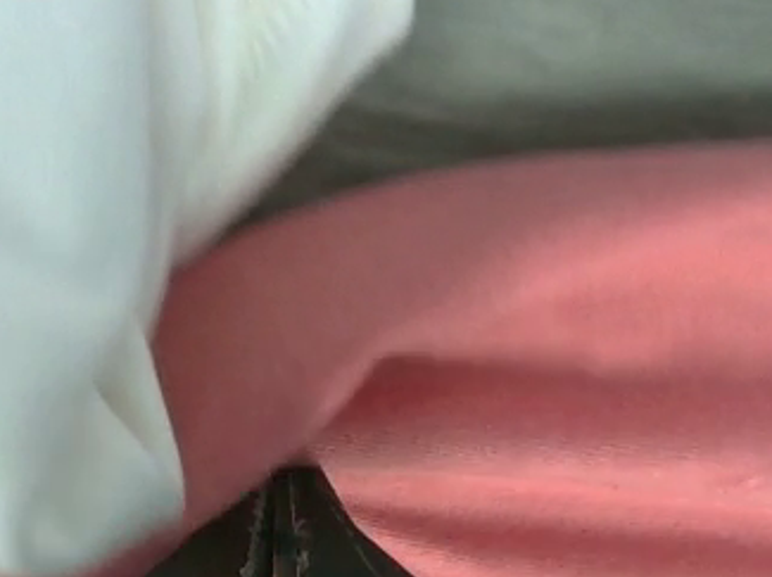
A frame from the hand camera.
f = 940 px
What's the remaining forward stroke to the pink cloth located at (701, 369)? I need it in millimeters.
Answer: 5 millimeters.
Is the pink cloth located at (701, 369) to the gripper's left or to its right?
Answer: Right.
